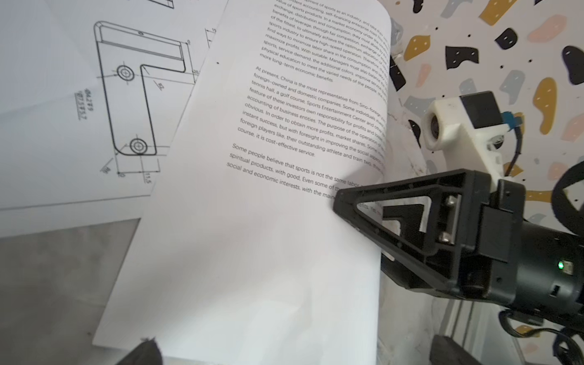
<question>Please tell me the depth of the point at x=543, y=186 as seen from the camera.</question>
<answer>39.2 centimeters.</answer>
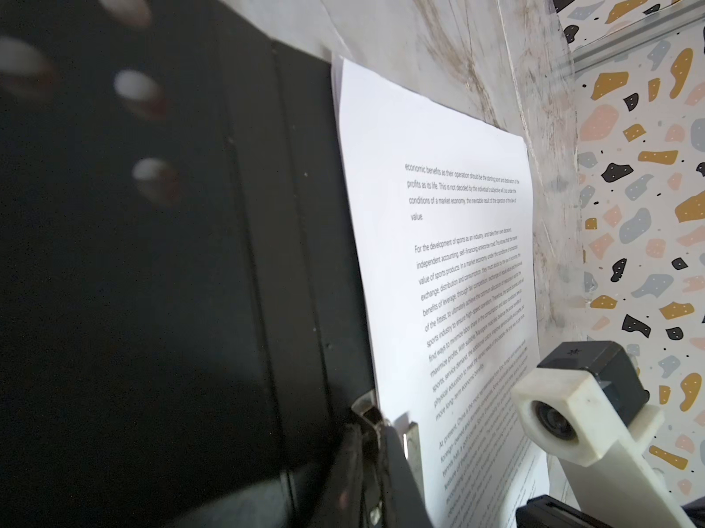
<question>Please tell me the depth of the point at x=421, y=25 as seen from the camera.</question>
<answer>14.7 centimeters.</answer>
